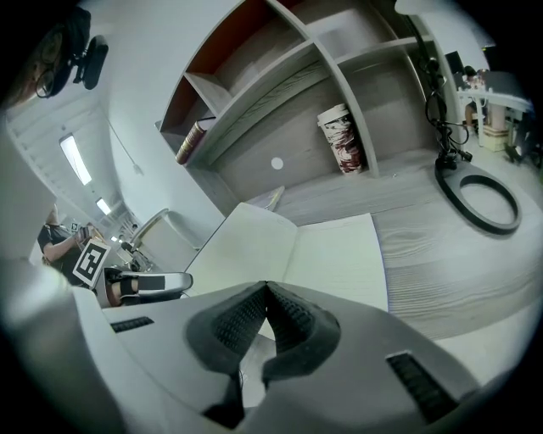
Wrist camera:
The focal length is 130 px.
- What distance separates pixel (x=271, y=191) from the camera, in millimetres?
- 563 millimetres
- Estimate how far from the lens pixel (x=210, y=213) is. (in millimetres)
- 935 millimetres
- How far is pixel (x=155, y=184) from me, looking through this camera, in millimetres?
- 991 millimetres
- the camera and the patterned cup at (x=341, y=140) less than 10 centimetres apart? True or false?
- False
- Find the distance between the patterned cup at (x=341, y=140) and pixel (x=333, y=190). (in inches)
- 5.2 inches
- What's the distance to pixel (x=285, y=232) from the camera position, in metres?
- 0.260 metres
